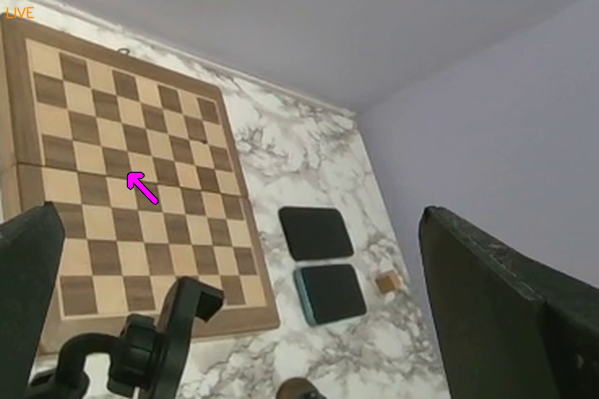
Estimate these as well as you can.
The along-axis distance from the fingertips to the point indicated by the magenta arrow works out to 10.4 inches.
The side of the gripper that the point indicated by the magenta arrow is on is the left.
